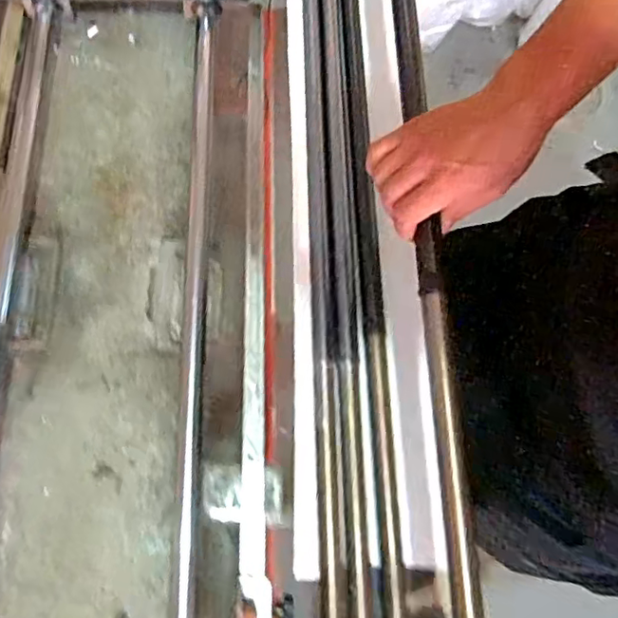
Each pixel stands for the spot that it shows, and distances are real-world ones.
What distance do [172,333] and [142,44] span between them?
1.483 ft

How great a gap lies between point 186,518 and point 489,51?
1.70m

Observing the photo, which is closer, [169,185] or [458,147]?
[458,147]

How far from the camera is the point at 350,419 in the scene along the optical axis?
2.088ft

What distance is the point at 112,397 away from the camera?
687 mm

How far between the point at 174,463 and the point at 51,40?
0.62 metres

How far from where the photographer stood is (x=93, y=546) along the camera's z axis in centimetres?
65.3

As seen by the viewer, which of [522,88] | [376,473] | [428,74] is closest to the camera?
[522,88]

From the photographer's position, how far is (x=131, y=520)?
0.67 metres

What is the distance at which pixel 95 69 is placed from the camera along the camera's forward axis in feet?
2.54

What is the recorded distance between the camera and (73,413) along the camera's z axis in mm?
671

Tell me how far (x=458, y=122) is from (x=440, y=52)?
1.48 m

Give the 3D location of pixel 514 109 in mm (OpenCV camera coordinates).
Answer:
(159, -159, 457)

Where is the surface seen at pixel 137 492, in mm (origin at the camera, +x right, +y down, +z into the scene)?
(-202, 209, 673)

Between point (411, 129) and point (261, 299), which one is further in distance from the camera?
point (261, 299)

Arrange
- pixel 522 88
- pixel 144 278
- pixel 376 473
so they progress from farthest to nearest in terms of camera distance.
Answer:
pixel 144 278 → pixel 376 473 → pixel 522 88

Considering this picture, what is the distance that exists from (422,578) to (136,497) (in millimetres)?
314

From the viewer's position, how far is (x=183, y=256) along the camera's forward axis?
0.72 m

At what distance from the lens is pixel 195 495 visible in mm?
714

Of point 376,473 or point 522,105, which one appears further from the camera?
point 376,473

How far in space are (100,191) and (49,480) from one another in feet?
1.20

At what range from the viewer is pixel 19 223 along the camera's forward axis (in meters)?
0.69

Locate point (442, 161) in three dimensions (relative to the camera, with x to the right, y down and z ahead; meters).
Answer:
(0.104, -0.119, 0.458)
